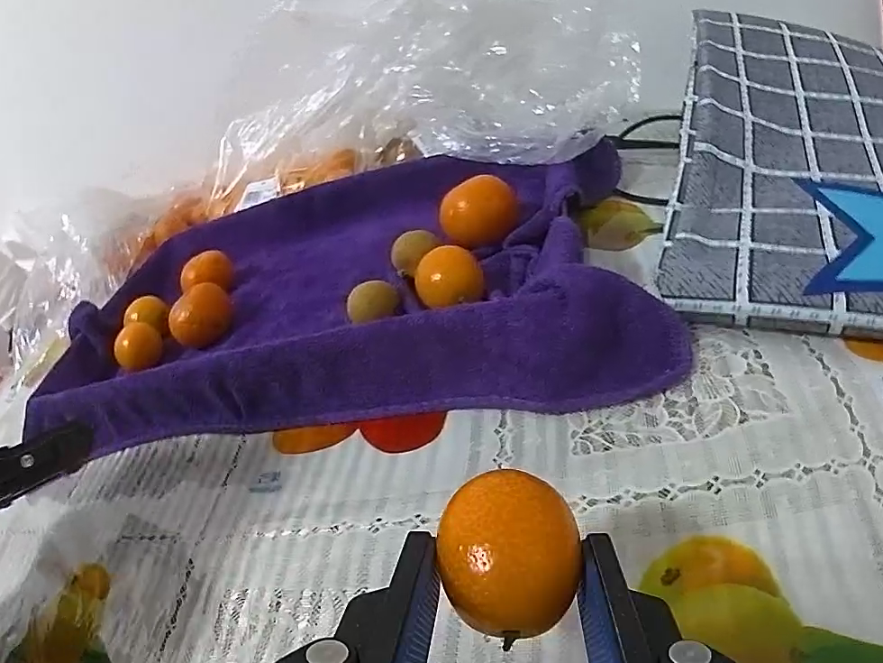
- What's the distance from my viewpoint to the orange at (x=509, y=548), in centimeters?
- 10.2 centimeters.
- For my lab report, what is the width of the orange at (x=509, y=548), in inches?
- 1.2 inches.
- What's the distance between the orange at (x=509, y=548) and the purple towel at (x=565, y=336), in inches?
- 4.1 inches.
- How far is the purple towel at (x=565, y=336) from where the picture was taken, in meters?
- 0.190 meters.
